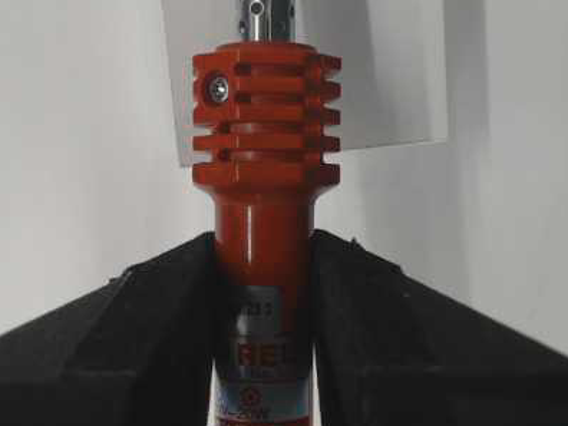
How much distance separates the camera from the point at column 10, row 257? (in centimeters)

Roughly 21.9cm from the viewpoint.

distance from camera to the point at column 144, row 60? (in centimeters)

The camera is 21.4cm from the point at column 144, row 60.

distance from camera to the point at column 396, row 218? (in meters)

Roughly 0.224m.

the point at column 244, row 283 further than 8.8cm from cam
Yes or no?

Yes

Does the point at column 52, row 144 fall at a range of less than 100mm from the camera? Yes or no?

No

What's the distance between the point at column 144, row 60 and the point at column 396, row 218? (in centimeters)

Just about 7.0cm.

